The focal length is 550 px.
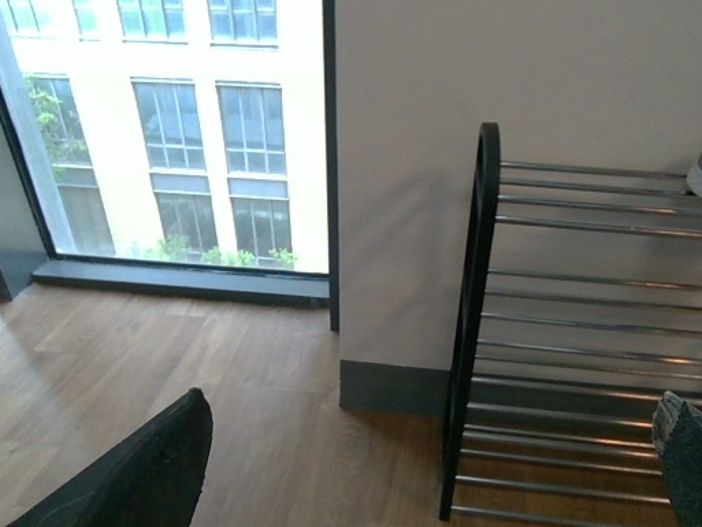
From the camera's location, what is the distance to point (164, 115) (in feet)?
4.08

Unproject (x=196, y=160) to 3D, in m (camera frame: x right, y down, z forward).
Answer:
(-0.354, -0.234, 1.286)

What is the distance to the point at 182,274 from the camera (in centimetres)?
139.3

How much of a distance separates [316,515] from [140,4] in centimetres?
101.3

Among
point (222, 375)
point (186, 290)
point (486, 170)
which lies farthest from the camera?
point (186, 290)

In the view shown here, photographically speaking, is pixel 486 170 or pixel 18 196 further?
pixel 18 196

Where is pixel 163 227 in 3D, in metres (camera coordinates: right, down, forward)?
(-0.471, -0.088, 1.405)

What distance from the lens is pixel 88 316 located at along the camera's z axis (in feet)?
4.27

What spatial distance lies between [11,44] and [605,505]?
4.794 feet

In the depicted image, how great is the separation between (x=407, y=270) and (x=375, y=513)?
0.36 m

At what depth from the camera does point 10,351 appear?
3.939 ft

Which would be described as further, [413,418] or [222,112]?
[222,112]

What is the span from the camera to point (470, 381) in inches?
23.43

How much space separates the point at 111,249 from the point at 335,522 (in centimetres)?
102.5

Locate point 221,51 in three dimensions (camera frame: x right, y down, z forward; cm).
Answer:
(-26.1, -42.7, 113.9)

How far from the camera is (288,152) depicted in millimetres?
1220

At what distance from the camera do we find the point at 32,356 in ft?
3.87

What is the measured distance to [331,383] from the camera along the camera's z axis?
3.370 ft

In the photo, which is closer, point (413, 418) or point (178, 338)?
point (413, 418)

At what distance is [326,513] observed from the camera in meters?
0.78

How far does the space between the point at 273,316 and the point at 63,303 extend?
535mm

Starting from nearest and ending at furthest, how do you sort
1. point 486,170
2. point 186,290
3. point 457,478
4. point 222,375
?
point 486,170 < point 457,478 < point 222,375 < point 186,290
